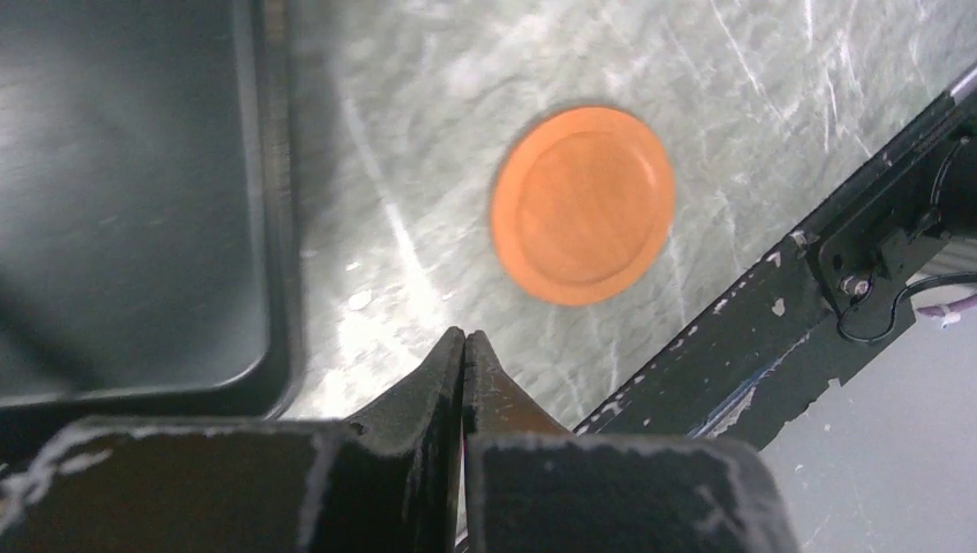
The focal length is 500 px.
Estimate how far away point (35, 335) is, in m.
0.180
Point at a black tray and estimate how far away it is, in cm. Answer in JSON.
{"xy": [151, 328], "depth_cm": 19.0}
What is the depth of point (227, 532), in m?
0.030
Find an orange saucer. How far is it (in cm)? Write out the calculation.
Location: (584, 187)
Edge pixels: (582, 107), (582, 304)
Apparent span = 304 − 107 = 197 px
Actual span ≈ 8.9 cm
Distance = focal length × actual span ÷ apparent span = 500 × 8.9 ÷ 197 = 22.6 cm
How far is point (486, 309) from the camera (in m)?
0.231
